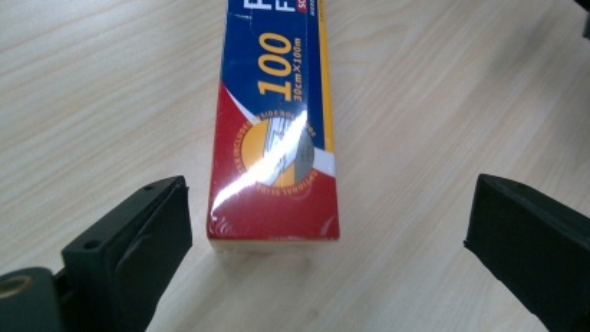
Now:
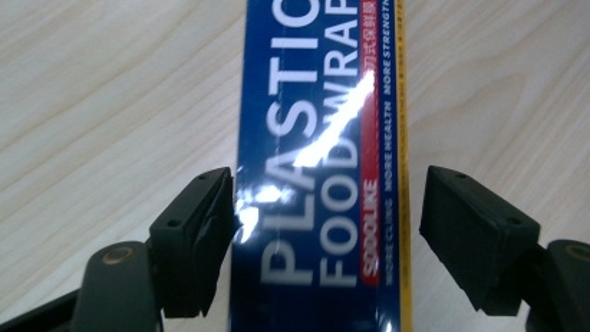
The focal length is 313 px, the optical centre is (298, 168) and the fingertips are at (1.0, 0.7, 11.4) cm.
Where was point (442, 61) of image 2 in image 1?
[354, 13]
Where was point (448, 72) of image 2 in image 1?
[358, 19]
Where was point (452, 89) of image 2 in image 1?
[361, 29]
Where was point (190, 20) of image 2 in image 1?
out of view
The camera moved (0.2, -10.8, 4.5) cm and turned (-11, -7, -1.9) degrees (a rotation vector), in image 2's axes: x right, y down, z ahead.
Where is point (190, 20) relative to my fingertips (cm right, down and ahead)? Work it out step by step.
Same point in image 1: out of view, so can't triangulate
Depth: about 14.5 cm
Right of the camera = (x - centre x) * depth / focal length = (190 - 298) * 14.5 / 313 = -5.0 cm
Down from the camera = (y - centre y) * depth / focal length = (20 - 168) * 14.5 / 313 = -6.9 cm
From the fingertips = (right, down, depth) - fingertips = (-5.0, -6.9, 14.5) - (1.0, 0.7, 11.4) = (-6.0, -7.6, 3.1) cm
Between the fingers? no
